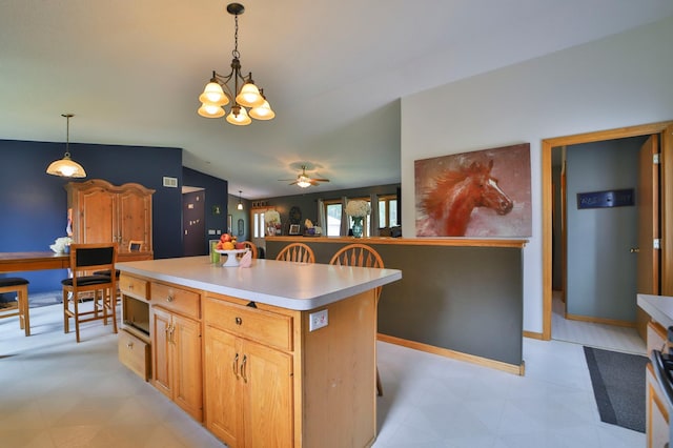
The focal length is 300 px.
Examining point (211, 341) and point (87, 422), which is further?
point (87, 422)

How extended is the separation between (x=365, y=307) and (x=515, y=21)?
9.34 ft

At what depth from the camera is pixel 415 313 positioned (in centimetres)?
274

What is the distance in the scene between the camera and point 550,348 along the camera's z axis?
2.83 meters

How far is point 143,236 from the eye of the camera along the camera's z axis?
5.30 m

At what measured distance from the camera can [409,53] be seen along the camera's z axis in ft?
9.95

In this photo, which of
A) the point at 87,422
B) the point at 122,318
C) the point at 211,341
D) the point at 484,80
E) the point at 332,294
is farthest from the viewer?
the point at 484,80

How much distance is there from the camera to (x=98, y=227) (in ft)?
15.8

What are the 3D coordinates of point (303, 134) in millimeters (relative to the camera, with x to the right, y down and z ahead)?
(-567, -1540, 5086)

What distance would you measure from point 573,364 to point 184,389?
9.70 ft

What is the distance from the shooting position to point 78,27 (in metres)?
2.37

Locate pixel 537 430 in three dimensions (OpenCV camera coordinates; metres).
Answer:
(1.12, 1.15, 1.66)

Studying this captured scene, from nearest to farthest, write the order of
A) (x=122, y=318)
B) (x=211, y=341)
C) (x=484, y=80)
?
(x=211, y=341), (x=122, y=318), (x=484, y=80)

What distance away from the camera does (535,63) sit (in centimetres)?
305

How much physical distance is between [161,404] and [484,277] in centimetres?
249

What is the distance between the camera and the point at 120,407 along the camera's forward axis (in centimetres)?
188

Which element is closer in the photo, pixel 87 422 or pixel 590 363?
pixel 87 422

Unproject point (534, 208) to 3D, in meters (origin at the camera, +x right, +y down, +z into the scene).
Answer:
(2.06, -0.16, 3.09)

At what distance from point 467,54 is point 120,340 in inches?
161

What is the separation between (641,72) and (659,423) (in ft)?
10.5

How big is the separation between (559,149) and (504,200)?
7.47ft

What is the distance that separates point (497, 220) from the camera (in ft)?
10.6

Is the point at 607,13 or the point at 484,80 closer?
the point at 607,13
